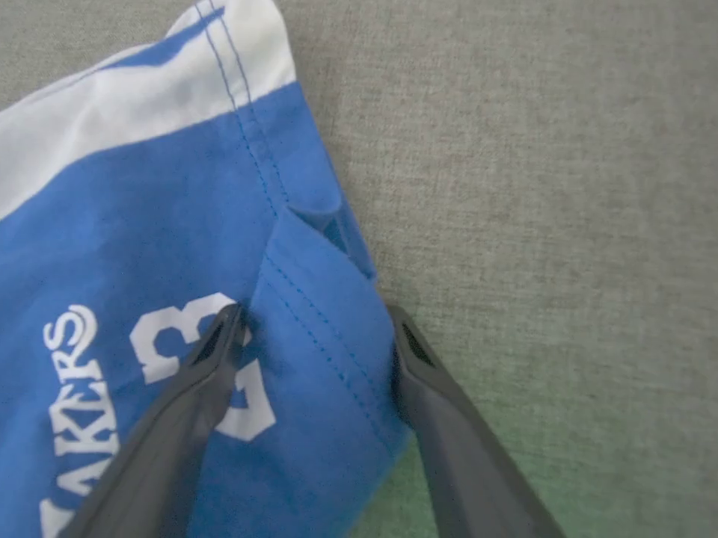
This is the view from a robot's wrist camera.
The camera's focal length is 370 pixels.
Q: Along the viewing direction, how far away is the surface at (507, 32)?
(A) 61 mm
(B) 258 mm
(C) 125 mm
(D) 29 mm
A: C
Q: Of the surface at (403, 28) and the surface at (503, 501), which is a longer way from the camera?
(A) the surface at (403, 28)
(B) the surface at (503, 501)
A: A
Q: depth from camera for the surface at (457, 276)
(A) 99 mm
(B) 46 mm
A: A
